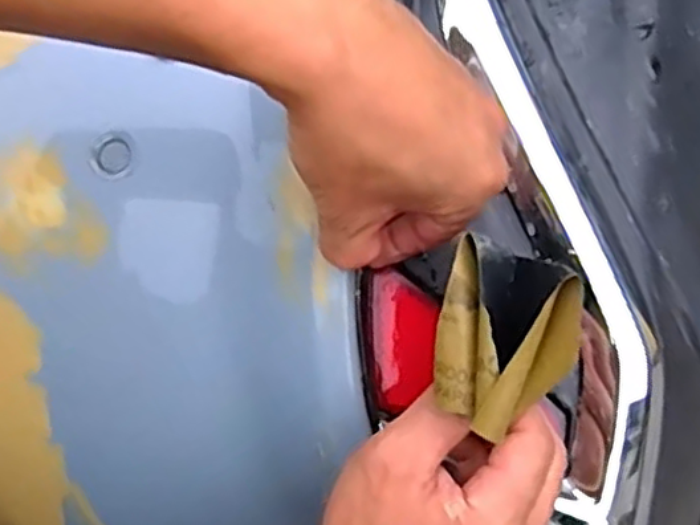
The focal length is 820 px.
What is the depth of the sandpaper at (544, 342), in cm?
30.1
